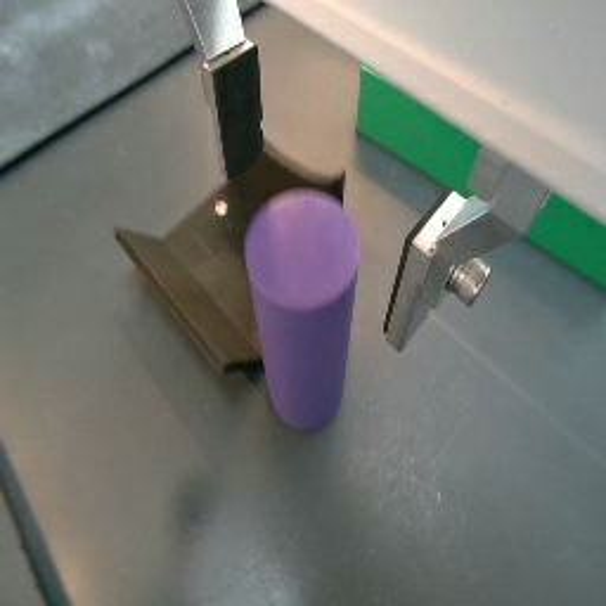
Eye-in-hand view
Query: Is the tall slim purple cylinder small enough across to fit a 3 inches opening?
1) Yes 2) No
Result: 1)
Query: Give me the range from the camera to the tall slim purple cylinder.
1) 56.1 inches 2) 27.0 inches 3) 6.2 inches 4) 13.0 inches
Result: 3)
